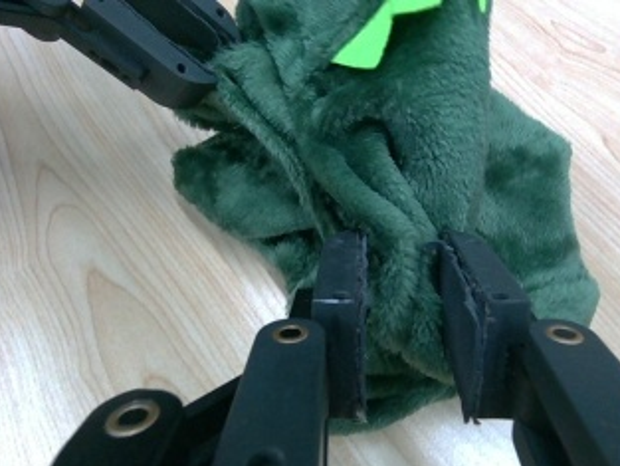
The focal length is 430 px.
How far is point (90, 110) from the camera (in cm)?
22.9
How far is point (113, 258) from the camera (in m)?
0.18
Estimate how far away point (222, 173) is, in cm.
17.0
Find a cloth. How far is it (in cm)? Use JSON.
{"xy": [387, 149], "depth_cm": 11.2}
